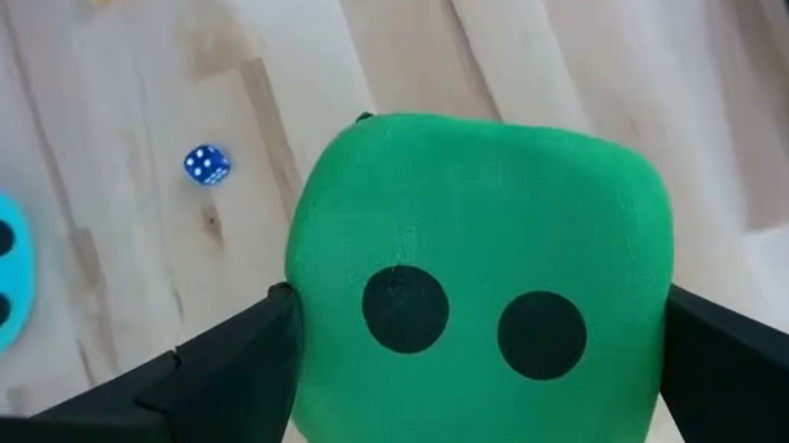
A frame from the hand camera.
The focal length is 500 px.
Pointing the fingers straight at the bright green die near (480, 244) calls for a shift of zero centimetres left and two centimetres up.
